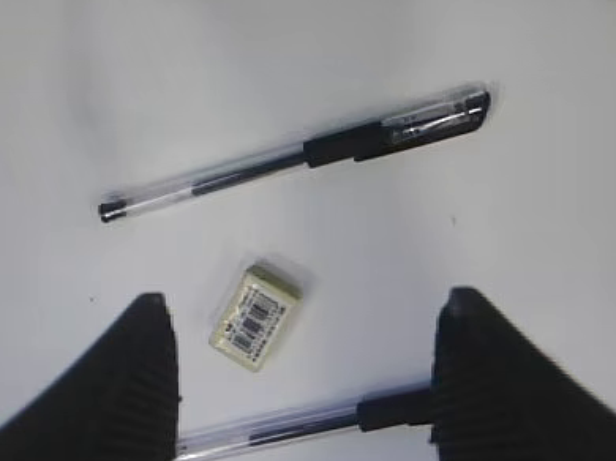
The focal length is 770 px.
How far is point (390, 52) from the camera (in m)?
0.278
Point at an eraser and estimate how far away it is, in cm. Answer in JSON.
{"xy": [258, 314], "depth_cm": 28.3}
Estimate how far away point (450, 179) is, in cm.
27.8
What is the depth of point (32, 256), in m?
0.309
